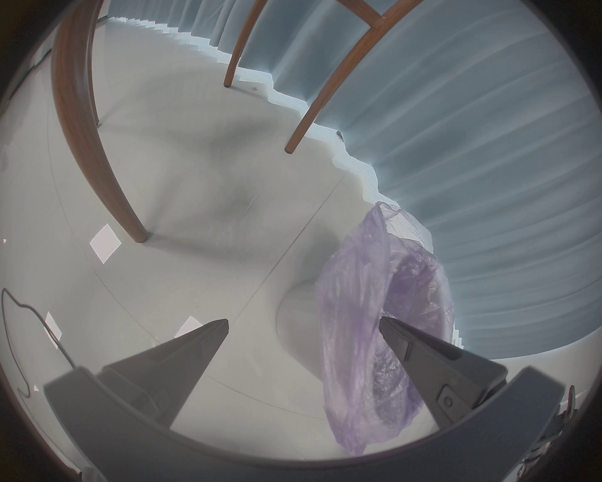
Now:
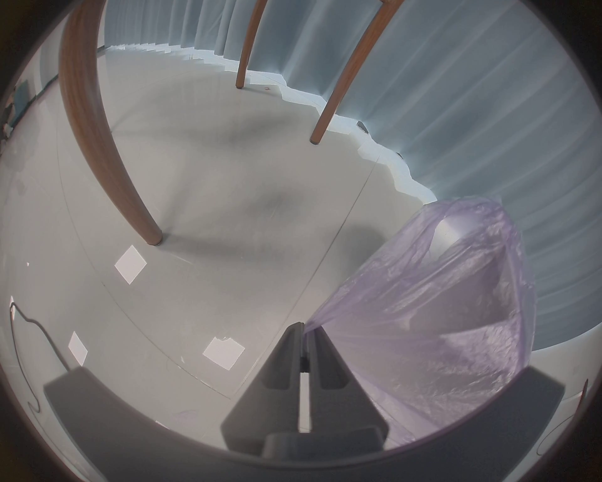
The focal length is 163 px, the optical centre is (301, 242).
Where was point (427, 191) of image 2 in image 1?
[392, 203]
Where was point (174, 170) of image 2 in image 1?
[158, 172]
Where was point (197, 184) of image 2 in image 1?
[178, 188]
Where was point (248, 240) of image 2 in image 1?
[218, 241]
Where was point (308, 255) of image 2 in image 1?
[267, 256]
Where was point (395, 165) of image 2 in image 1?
[366, 176]
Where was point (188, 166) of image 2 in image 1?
[171, 169]
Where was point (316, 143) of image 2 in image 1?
[290, 153]
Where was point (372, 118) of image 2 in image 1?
[349, 130]
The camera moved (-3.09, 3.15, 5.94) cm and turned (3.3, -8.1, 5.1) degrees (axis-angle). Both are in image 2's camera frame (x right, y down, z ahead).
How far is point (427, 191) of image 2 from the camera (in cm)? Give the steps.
Same point in image 1: (392, 203)
Lens distortion: too large to triangulate
Depth by eye ≈ 56.9 cm
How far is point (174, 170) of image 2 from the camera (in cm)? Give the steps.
Same point in image 1: (158, 172)
Lens distortion: too large to triangulate
Depth by eye ≈ 24.2 cm
